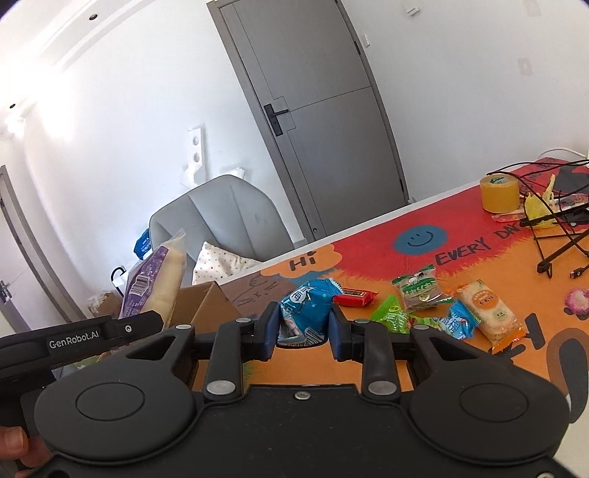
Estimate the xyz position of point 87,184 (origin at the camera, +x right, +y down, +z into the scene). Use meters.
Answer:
(-1.730, -0.473, 1.674)

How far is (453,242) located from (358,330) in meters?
0.354

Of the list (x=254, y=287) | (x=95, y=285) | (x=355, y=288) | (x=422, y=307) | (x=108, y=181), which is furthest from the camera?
(x=95, y=285)

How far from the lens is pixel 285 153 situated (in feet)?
5.772

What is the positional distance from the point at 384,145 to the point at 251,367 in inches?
71.23

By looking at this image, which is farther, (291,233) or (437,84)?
(291,233)

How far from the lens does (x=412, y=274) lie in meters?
0.359

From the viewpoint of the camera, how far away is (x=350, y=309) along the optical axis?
347 millimetres

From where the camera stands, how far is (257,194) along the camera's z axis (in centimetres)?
92.0

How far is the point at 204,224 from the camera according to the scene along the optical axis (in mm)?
919

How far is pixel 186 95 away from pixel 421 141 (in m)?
1.512

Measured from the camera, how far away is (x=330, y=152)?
1.783 meters

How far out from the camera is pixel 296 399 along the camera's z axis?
2.13 inches

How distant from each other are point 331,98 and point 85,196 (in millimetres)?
2050

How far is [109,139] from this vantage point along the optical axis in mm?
1565

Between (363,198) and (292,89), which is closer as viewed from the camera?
(292,89)

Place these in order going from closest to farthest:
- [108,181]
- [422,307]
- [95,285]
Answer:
[422,307] → [108,181] → [95,285]

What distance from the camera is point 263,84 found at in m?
1.551

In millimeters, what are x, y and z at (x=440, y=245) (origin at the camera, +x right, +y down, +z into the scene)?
(212, 5, 386)

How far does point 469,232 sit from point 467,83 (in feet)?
2.488

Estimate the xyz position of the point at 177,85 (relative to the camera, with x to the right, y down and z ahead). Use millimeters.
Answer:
(-837, -1059, 1488)

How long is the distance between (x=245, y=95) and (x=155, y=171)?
82.7 cm
